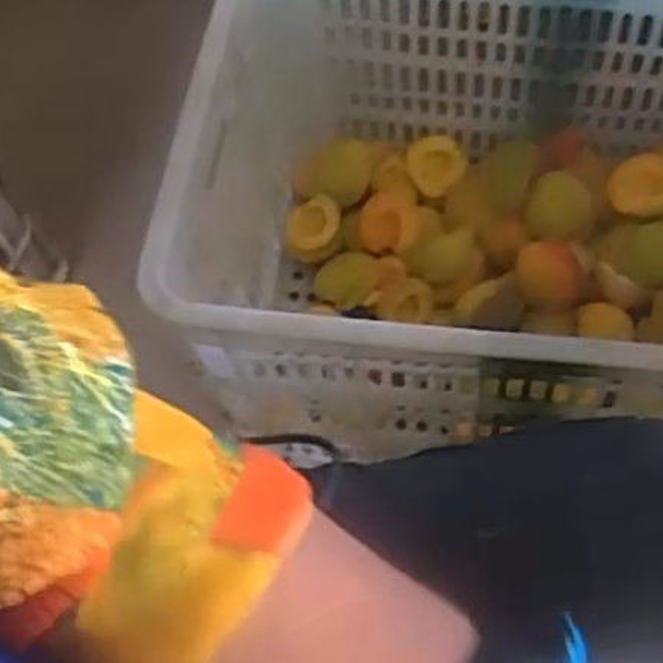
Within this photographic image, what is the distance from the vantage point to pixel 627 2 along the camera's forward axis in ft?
2.33

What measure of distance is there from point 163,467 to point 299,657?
6.6 cm

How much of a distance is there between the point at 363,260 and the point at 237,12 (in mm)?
248

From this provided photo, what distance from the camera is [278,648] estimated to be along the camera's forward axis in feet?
0.84

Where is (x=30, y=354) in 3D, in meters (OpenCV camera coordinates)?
(-0.079, 0.006, 0.254)

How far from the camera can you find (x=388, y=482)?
1.356 ft

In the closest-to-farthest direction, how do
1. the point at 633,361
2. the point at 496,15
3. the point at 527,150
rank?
the point at 633,361 < the point at 496,15 < the point at 527,150

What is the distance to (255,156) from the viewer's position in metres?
0.80

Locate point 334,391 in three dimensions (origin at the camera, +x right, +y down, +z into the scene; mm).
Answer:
(3, 44, 674)

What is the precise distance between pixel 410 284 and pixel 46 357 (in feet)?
1.84

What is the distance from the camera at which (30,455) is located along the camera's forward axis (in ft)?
0.82

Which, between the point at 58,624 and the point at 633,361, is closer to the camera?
the point at 58,624

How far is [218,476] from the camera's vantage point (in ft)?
0.90

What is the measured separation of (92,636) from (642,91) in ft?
2.25

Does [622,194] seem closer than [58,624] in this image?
No

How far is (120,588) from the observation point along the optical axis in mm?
261

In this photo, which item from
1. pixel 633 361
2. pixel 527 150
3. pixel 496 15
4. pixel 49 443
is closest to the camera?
pixel 49 443

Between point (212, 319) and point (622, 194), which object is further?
point (622, 194)

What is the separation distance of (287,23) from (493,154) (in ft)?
0.76

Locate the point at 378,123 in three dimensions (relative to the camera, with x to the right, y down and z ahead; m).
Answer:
(0.046, -0.199, 0.890)

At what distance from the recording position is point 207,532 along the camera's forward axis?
25.8cm

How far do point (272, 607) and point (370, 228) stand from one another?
2.042 ft

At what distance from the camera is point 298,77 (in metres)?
0.85
